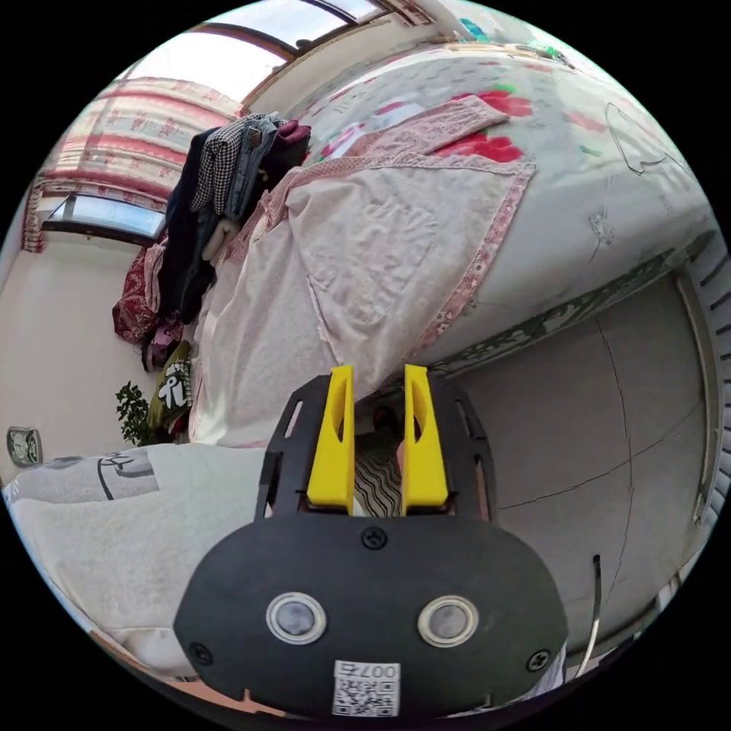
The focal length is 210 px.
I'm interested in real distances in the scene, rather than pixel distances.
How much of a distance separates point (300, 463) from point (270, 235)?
0.500 meters

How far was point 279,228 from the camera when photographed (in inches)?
14.84

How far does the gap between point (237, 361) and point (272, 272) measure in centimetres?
21.1

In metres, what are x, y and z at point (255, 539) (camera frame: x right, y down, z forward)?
(-0.030, 0.045, 0.043)

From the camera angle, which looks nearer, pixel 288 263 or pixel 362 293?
pixel 362 293

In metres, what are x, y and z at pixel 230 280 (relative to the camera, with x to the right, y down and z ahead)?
(-0.415, -0.278, 0.536)

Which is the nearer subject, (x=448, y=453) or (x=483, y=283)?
(x=448, y=453)

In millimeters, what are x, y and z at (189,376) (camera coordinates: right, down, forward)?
(-826, 18, 790)

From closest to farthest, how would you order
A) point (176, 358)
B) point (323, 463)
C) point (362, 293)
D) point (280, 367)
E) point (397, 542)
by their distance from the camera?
point (397, 542) < point (323, 463) < point (362, 293) < point (280, 367) < point (176, 358)

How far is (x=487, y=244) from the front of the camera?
0.542 feet

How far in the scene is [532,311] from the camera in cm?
16.6

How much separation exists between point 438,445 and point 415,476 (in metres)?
0.016

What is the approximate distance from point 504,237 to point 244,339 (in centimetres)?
49.0

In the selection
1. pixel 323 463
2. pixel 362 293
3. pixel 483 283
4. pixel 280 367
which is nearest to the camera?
pixel 323 463

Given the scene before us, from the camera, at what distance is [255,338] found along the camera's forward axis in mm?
396

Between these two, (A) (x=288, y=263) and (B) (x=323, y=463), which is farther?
(A) (x=288, y=263)

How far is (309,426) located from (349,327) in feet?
0.607

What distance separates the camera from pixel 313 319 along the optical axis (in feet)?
0.974

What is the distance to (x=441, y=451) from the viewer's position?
0.072 metres

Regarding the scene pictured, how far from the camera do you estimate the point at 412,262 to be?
0.685ft

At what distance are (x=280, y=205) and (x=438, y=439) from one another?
20.65 inches

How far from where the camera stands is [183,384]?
0.728 m

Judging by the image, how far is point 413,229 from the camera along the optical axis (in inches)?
8.25
